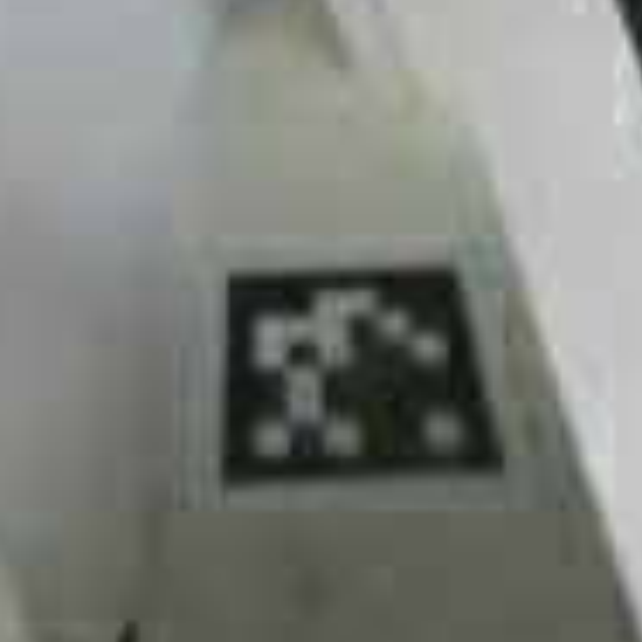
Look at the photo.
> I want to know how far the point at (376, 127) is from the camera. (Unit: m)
0.110 m
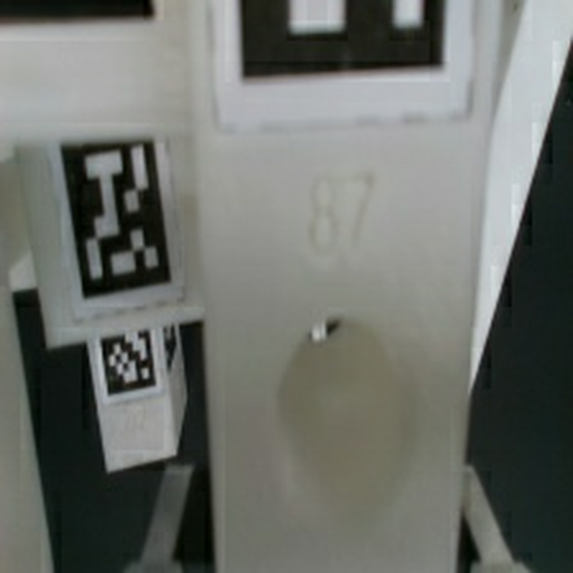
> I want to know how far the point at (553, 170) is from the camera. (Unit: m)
0.189 m
